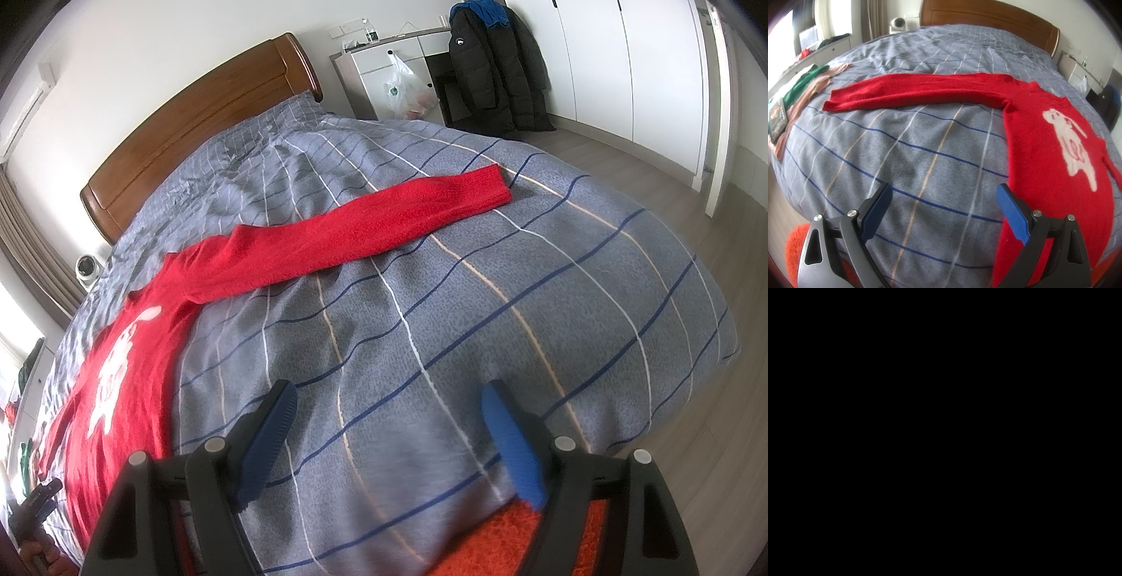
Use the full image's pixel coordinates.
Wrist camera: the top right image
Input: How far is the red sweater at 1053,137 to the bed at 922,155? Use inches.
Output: 8.2
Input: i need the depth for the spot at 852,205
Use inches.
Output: 3.9
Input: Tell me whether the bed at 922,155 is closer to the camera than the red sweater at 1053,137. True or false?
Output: True
